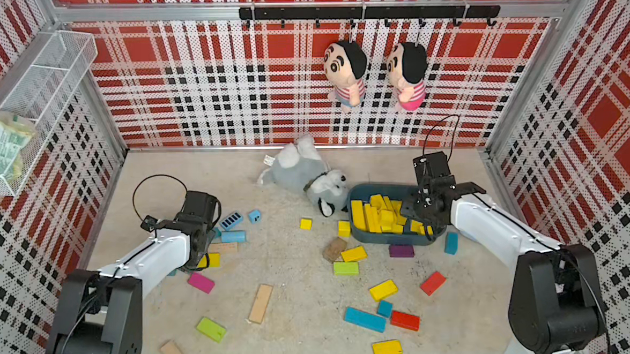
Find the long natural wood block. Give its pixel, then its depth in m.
(257, 314), 0.892 m
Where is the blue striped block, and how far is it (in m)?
(232, 218), 1.054 m
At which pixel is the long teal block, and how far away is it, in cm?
(358, 317), 89.2 cm
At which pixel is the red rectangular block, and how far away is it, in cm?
(410, 322), 88.6 cm
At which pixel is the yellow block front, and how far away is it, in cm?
(388, 348), 84.6 cm
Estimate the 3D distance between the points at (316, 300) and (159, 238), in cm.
44.1
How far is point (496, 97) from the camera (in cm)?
114.2
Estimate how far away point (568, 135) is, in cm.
94.6
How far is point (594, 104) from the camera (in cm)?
86.5
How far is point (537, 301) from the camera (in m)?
0.482
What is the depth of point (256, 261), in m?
0.986
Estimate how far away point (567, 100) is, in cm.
95.3
